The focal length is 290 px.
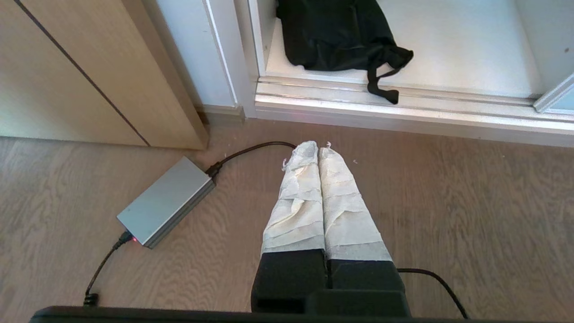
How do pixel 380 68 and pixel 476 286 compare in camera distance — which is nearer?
pixel 476 286

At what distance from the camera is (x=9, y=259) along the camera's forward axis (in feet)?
2.338

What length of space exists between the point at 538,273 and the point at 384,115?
1.726 ft

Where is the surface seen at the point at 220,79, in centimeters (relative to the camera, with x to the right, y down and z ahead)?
(-16.6, -21.1, 70.4)

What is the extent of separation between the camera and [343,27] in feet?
2.729

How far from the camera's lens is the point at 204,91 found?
750 millimetres

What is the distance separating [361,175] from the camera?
31.13 inches

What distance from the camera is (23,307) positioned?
665 mm

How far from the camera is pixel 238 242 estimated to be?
717mm

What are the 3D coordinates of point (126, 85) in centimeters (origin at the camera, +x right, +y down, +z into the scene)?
(-31.9, -15.7, 56.3)

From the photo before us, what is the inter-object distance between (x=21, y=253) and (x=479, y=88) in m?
1.296

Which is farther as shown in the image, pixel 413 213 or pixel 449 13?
pixel 449 13

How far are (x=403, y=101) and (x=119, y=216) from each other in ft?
2.612

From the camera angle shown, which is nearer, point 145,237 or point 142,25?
point 142,25

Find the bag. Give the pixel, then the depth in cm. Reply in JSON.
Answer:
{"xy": [336, 31], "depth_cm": 81.8}

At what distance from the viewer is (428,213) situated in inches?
29.28

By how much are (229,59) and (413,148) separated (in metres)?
0.553

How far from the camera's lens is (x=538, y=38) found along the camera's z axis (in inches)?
33.53
